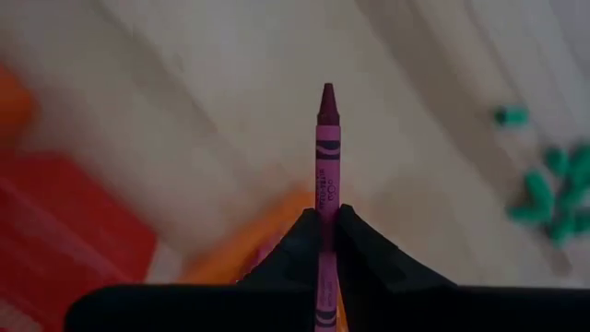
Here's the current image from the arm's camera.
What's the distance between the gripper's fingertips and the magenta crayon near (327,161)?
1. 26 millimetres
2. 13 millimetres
1
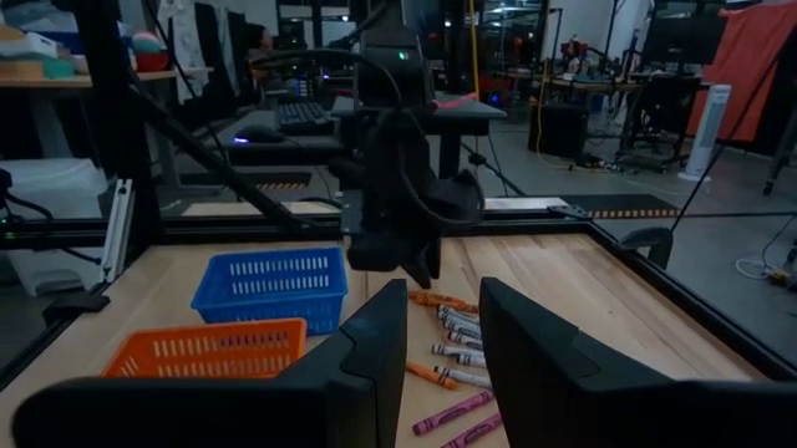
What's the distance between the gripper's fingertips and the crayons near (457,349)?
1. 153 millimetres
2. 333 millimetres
2
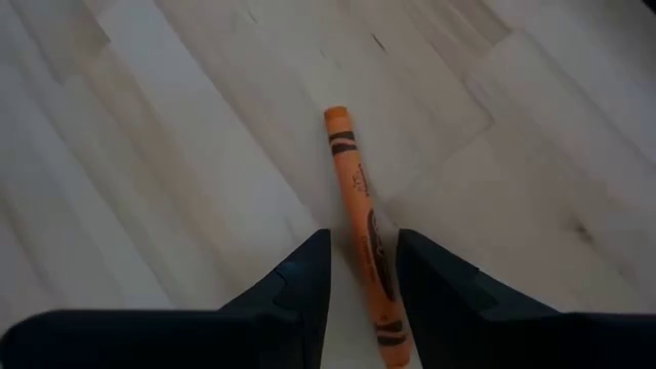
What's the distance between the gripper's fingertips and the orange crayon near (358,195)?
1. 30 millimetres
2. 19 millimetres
2
